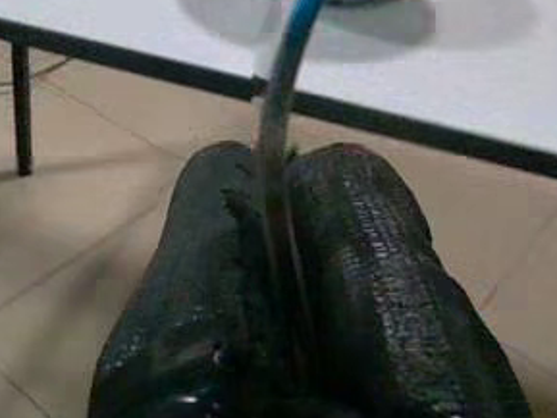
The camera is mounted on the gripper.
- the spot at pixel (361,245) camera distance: 2.9in
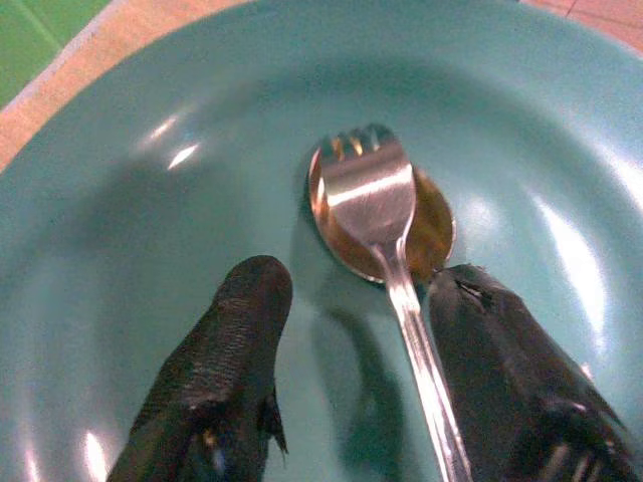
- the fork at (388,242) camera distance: 4.4in
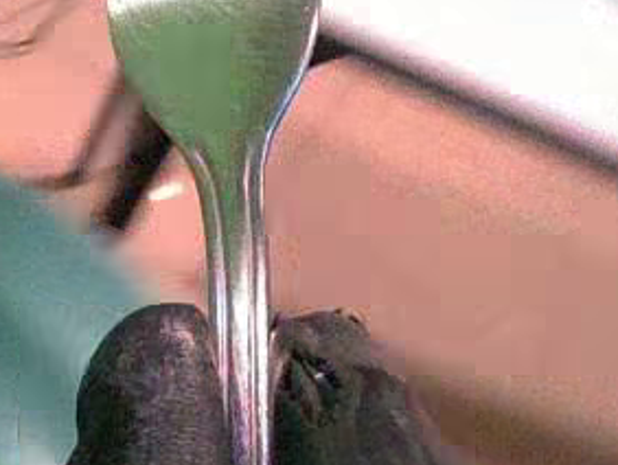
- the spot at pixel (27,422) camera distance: 7.3in
